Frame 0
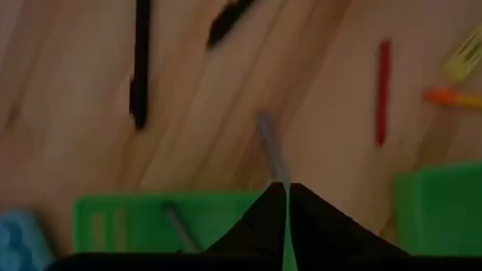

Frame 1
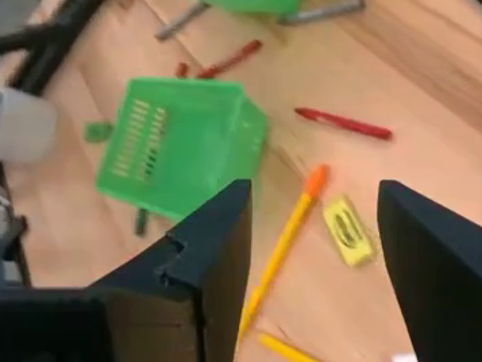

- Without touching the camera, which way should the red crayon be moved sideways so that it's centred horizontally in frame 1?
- Left
